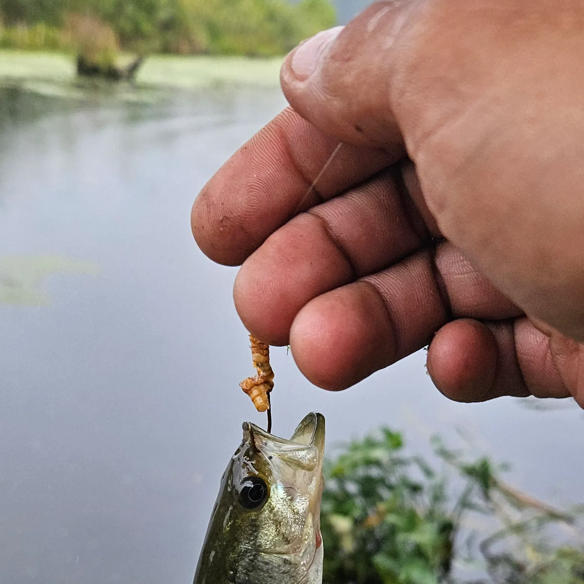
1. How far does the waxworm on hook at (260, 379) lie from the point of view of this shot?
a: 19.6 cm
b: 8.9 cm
a
